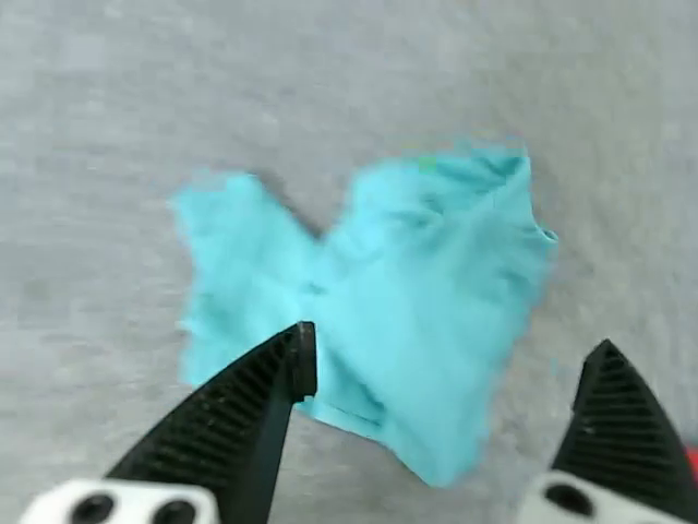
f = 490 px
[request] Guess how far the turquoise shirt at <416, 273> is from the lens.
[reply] 270 millimetres
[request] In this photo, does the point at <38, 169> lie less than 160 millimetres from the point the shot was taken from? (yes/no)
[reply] no
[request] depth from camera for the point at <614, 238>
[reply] 310 millimetres
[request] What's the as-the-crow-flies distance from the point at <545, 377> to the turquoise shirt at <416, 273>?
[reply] 114 millimetres
